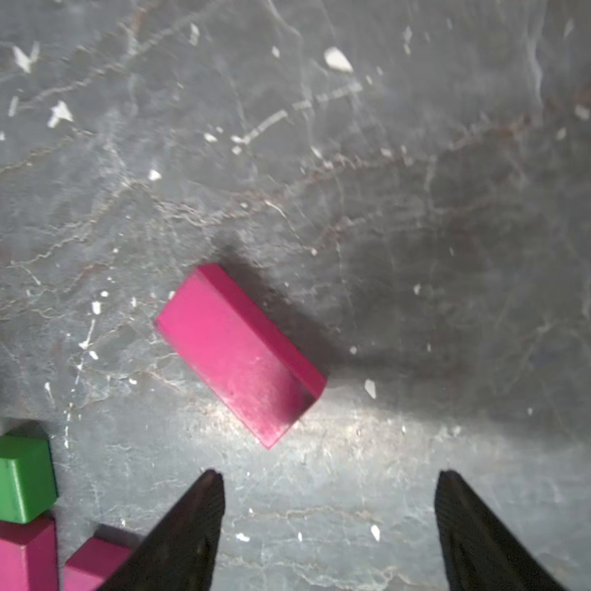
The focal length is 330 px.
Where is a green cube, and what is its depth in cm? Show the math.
Pixel: (11, 476)
Endpoints: (3, 433), (26, 523)
Span in the image = √((26 - 3)² + (523 - 433)²) = 93 px
Real span ≈ 4.1 cm
Depth = focal length × real span / span in the image = 330 × 4.1 / 93 = 14.5 cm
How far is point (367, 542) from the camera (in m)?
0.132
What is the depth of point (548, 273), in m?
0.104
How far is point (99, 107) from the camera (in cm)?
12.5
